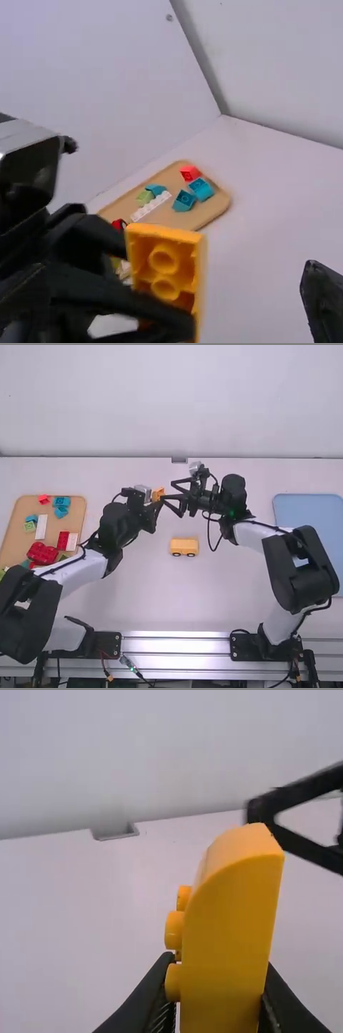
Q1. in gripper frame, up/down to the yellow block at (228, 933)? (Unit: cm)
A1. 3.3 cm up

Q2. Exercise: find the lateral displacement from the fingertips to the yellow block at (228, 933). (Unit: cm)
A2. 0.4 cm to the right

